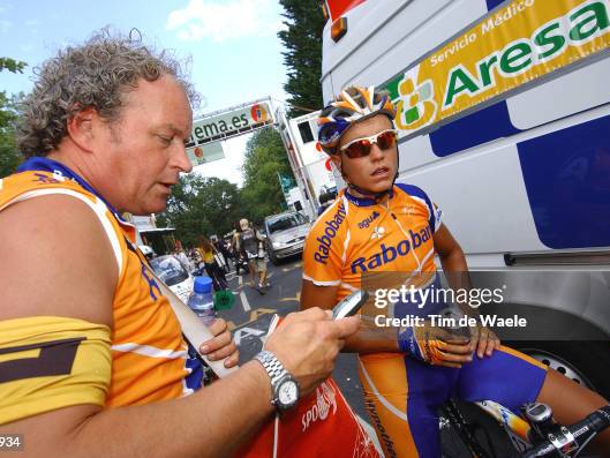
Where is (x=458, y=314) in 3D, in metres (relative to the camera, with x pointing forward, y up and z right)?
(1.90, -0.44, 0.79)

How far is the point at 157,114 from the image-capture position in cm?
116

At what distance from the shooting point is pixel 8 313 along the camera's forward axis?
63cm

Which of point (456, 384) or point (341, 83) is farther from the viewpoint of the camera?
point (341, 83)

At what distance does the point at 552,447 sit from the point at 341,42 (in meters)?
2.92

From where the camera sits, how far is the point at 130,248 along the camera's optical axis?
3.48 feet

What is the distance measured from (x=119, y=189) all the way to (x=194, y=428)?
0.80m

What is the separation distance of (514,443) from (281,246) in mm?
12579

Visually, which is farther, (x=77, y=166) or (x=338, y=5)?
(x=338, y=5)

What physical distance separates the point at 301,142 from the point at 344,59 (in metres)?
13.1

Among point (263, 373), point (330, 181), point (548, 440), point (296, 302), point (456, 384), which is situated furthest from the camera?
point (330, 181)

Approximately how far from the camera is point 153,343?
3.19ft

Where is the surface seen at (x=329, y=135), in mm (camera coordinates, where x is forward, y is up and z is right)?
(2240, 577, 148)

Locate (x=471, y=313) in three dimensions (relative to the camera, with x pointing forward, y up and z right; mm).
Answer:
(2206, -507, 999)

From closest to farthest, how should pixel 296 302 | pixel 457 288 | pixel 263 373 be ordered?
pixel 263 373 → pixel 457 288 → pixel 296 302

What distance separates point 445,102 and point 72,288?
2.26m

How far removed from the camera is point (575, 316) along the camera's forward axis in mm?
1931

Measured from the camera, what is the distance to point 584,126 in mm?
1690

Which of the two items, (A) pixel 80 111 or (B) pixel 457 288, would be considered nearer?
(A) pixel 80 111

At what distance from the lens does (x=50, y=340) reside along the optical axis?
632mm

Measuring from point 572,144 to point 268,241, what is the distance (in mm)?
13957

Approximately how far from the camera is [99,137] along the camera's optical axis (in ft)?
3.73

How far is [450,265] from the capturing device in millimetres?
2341
